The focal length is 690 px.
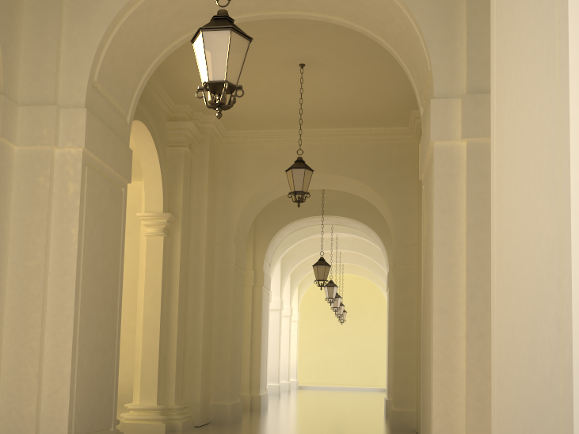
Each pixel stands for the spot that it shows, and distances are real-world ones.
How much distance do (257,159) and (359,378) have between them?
89.6 feet

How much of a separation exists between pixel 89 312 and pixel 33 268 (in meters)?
0.77

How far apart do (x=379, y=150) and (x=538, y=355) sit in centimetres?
1342

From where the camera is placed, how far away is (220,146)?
639 inches

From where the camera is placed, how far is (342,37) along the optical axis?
11.6m

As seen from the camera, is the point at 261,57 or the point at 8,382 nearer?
the point at 8,382

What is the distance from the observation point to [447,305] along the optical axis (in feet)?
21.7

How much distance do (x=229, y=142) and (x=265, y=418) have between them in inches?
263

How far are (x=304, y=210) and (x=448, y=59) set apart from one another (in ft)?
43.7

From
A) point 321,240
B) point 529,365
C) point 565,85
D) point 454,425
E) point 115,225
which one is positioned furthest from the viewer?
point 321,240

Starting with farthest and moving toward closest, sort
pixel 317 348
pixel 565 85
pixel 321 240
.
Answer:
pixel 317 348 > pixel 321 240 > pixel 565 85

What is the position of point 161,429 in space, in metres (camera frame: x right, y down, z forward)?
(-2.42, 4.00, 12.66)

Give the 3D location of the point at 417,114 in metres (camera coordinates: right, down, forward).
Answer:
(2.60, -2.07, 14.65)

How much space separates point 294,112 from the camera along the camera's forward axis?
14892 millimetres

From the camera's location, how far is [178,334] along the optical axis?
45.0 ft

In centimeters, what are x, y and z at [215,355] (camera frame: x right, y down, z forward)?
(-164, 308, 1521)

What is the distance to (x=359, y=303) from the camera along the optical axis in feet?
136

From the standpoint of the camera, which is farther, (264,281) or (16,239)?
(264,281)

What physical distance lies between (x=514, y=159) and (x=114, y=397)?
6299mm

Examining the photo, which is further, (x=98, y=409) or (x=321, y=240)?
(x=321, y=240)

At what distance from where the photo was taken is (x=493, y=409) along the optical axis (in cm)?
338

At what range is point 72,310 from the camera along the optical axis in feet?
22.9

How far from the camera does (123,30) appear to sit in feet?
25.9
